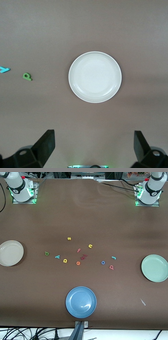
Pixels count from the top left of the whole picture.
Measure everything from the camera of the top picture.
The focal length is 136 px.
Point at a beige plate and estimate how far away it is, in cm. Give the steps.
Pixel: (94, 76)
Opposite edges: (68, 77), (122, 77)
Apparent size = 122 - 68 = 54 px
Real size ≈ 20.0 cm
Distance = focal length · real size / apparent size = 136 · 20.0 / 54 = 50.4 cm
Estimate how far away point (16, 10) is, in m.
0.45
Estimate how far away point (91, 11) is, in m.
0.47
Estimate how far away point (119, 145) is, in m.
0.62
